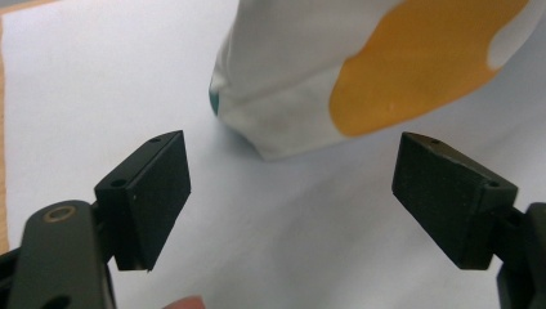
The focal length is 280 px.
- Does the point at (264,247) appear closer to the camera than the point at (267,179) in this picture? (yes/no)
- yes
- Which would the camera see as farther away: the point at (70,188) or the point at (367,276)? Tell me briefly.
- The point at (70,188) is farther.
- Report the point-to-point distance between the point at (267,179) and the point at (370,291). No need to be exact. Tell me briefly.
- It's about 8 cm.
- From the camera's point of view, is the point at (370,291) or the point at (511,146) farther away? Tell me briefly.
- The farther one is the point at (511,146).
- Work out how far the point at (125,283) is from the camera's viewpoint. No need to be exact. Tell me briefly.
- 14 cm.
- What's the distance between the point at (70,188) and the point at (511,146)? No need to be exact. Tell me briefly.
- My estimate is 30 cm.
